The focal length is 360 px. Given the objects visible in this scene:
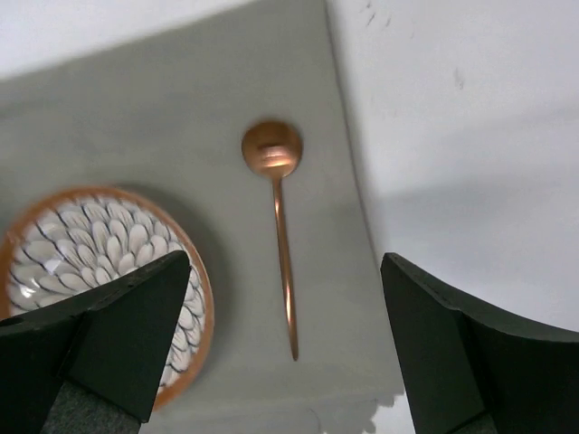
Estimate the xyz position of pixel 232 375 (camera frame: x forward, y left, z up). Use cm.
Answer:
(33.3, 6.1, -15.2)

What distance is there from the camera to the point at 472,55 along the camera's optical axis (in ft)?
0.94

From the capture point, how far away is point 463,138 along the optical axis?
0.29 meters

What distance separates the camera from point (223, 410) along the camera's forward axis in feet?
1.11

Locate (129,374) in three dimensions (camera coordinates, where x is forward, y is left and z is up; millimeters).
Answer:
(99, 47, -45)

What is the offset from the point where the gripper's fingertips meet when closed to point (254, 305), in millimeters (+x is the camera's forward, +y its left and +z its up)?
(175, 33, -64)

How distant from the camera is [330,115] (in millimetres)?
301

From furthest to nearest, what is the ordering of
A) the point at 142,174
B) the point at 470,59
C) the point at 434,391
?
the point at 142,174
the point at 470,59
the point at 434,391

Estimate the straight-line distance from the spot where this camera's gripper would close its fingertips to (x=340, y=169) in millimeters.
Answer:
171

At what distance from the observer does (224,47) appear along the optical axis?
0.30m

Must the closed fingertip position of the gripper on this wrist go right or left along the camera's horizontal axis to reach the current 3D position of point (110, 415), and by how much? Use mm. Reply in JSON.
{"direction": "left", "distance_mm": 42}

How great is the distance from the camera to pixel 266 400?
332mm

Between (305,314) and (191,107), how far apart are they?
0.690 ft

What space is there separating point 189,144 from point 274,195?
0.09m

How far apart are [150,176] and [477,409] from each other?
0.31 m

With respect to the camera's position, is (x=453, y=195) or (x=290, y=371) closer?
(x=453, y=195)

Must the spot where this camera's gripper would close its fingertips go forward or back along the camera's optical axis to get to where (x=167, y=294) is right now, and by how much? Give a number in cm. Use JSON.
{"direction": "back", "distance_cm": 2.2}

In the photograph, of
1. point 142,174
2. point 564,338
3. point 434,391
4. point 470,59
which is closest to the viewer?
point 564,338

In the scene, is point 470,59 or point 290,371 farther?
point 290,371

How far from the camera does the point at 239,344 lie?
1.080 ft

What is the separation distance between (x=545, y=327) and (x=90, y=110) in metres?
0.37

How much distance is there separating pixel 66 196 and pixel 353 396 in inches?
12.14

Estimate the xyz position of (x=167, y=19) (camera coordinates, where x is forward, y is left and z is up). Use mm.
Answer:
(308, 114, 171)

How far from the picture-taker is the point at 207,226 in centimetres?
32.1

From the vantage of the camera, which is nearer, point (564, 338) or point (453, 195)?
point (564, 338)

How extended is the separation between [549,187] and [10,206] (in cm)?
48.7

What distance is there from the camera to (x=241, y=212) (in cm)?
31.7
